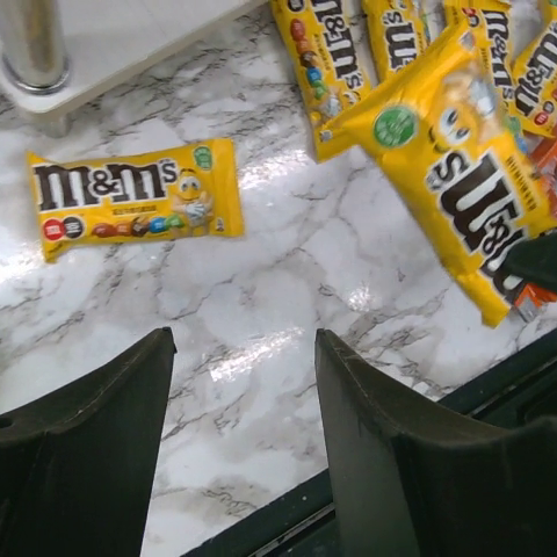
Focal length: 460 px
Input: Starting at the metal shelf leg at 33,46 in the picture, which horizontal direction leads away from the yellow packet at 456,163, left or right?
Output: left
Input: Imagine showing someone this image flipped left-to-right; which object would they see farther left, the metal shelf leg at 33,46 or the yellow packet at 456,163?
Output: the yellow packet
